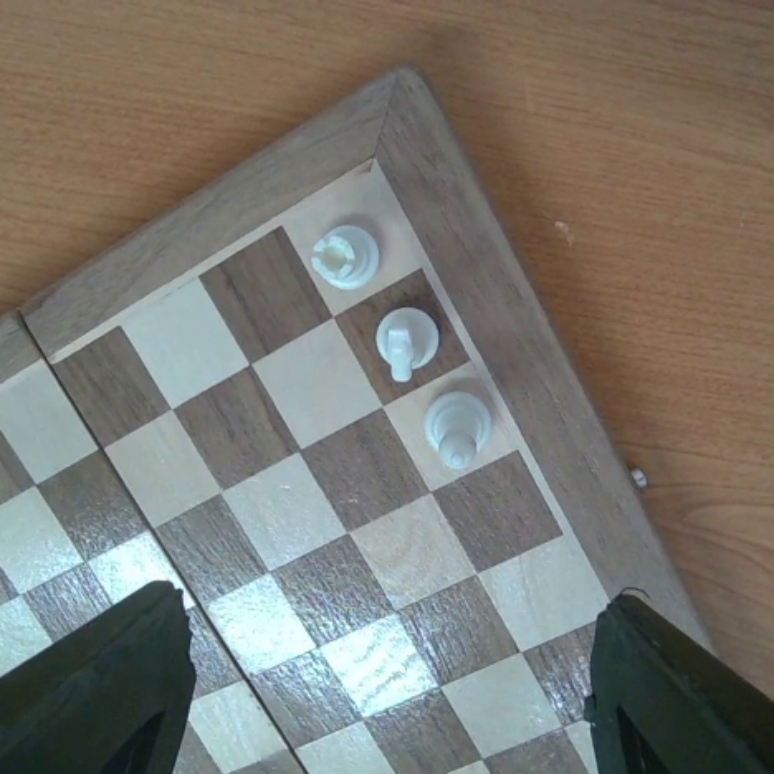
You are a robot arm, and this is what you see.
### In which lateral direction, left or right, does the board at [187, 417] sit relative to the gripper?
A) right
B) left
B

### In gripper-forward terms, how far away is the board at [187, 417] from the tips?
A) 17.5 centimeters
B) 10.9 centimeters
B

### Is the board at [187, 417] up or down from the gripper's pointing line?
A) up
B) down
B

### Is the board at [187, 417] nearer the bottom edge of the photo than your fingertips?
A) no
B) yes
A

